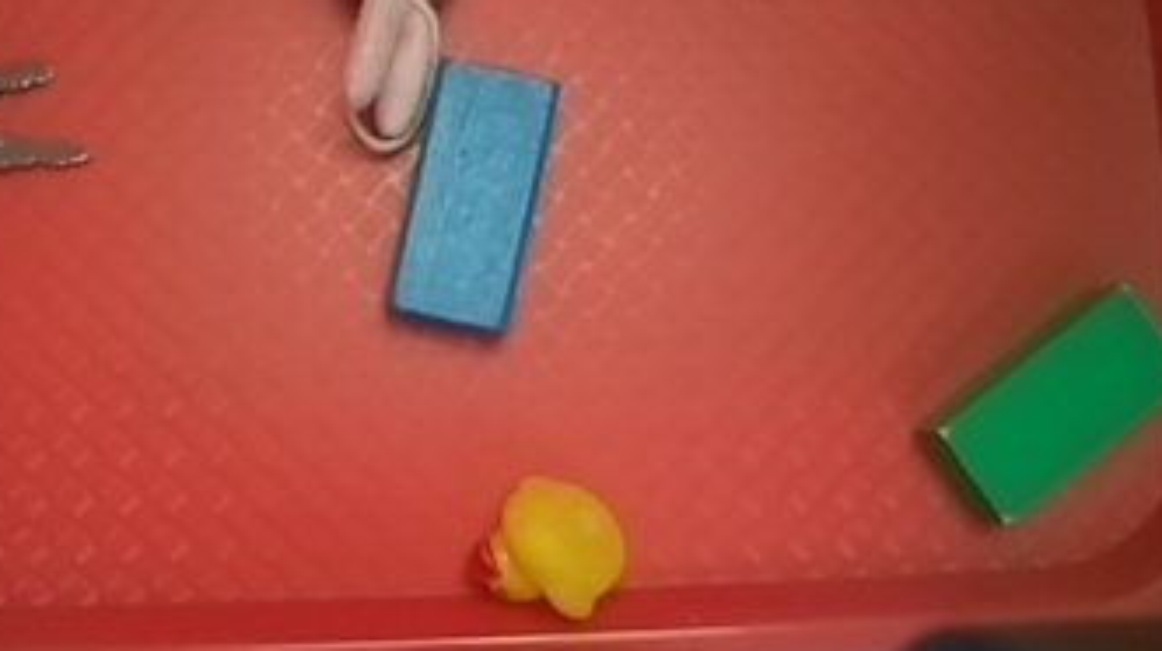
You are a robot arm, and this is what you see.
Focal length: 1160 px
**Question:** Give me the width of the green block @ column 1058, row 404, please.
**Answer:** ~32 mm.

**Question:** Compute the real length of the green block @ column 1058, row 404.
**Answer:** ~65 mm.

